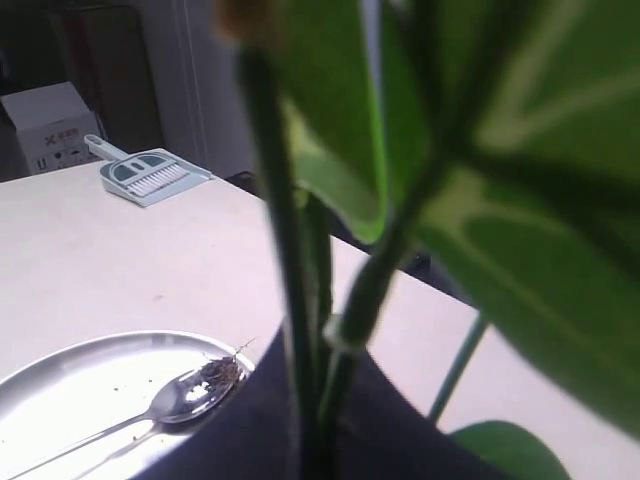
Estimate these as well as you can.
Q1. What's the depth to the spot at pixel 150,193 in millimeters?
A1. Close to 597 mm.

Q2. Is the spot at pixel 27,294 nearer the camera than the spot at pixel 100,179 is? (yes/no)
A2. Yes.

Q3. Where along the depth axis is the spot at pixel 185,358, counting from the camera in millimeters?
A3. Roughly 352 mm from the viewpoint.

